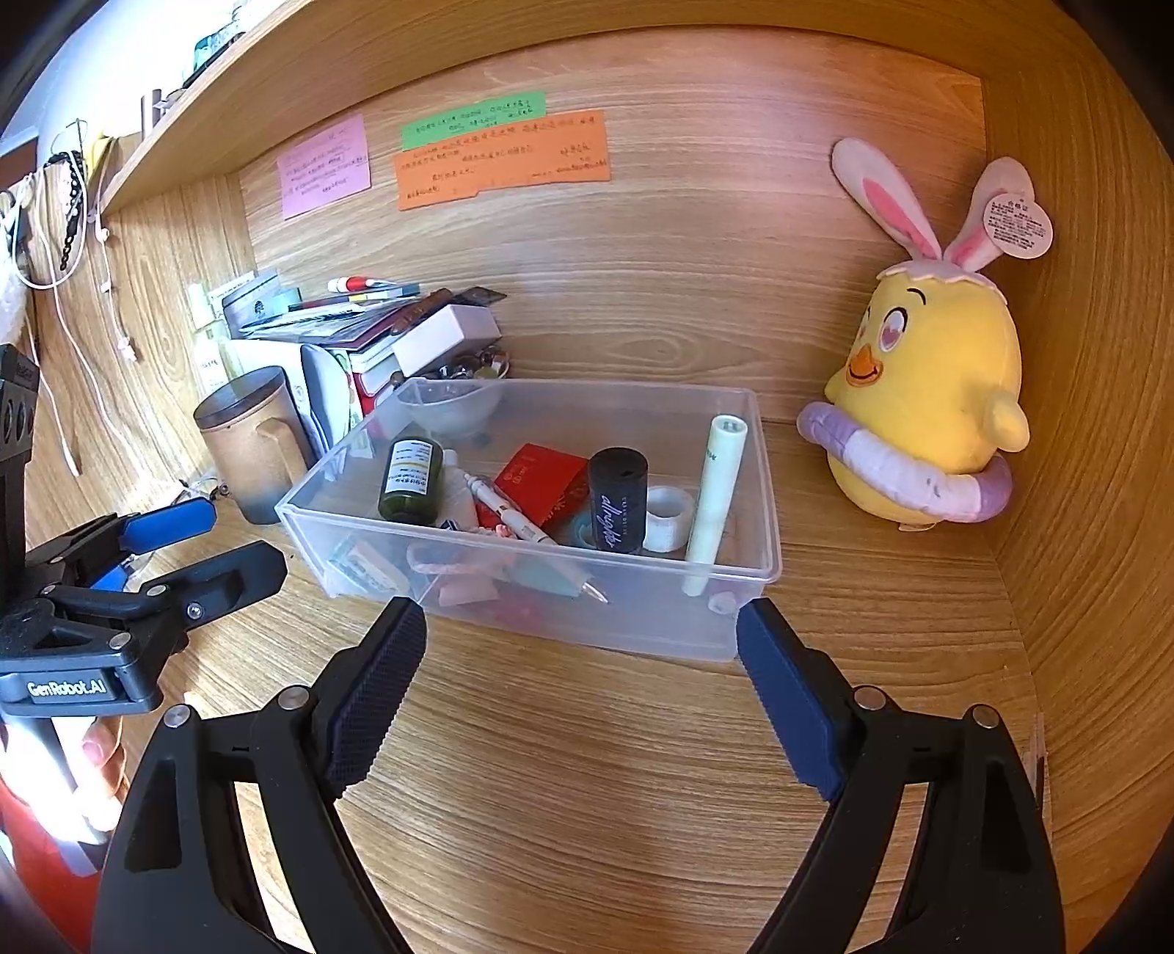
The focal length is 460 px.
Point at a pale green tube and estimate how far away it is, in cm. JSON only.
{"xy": [715, 503], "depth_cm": 20.0}
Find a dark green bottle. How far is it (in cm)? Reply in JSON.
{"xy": [412, 481], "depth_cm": 28.0}
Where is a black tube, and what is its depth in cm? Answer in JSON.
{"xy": [616, 500], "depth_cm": 19.2}
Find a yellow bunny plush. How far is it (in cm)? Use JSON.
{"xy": [932, 410], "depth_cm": 19.0}
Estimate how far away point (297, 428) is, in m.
0.330
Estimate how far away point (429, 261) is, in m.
0.390
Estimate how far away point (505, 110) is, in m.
0.279
